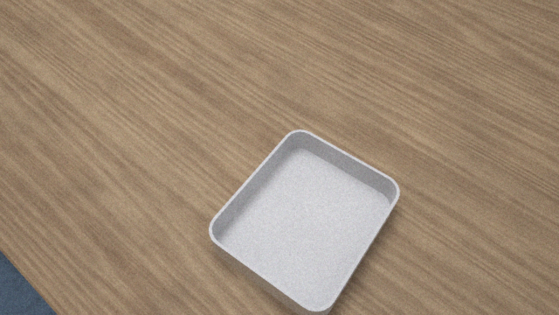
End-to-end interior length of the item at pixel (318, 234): 12.0 cm
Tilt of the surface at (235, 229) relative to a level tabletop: 0°
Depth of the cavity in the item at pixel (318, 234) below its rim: 2.4 cm
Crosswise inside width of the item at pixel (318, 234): 10.1 cm
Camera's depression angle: 56°
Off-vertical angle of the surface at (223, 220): 1°
